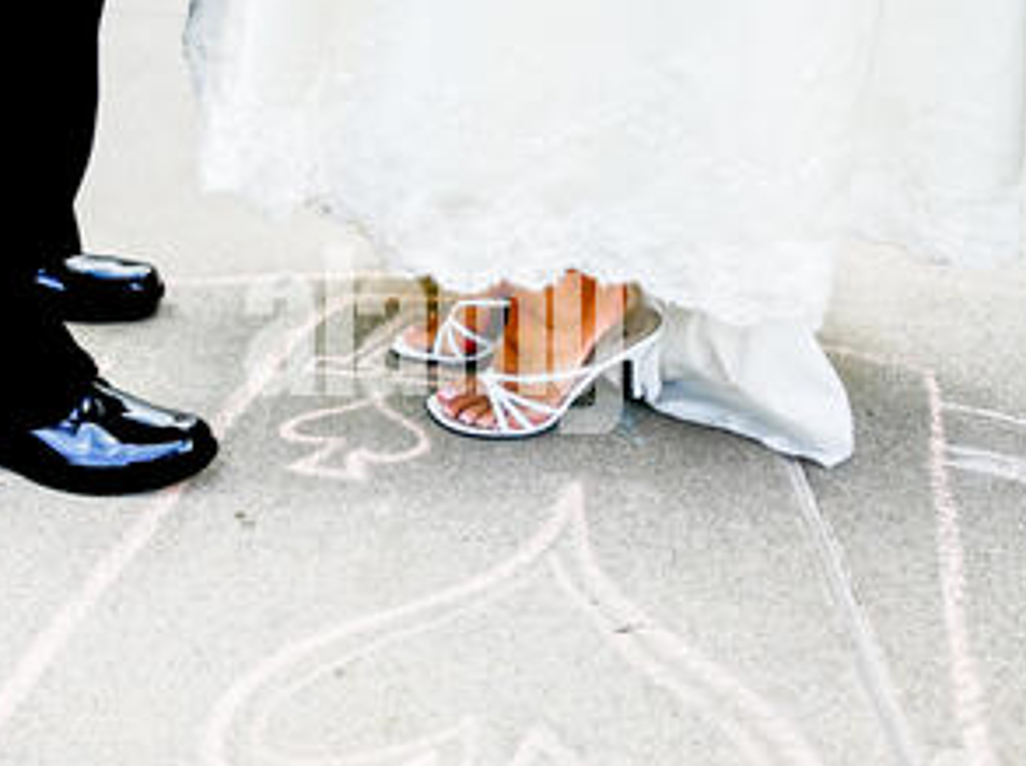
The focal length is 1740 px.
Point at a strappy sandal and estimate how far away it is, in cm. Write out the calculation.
Pixel: (579, 383)
Edges: (446, 428), (663, 330)
Size in pixels = √((663 − 446)² + (428 − 330)²) = 238 px
Physical size ≈ 23.6 cm
Depth = focal length × physical size ÷ size in pixels = 1740 × 23.6 ÷ 238 = 172.5 cm
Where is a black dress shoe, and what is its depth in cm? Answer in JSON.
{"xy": [99, 445], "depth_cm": 157.5}
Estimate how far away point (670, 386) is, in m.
1.747
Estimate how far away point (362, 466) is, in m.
1.650
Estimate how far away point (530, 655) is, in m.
1.426
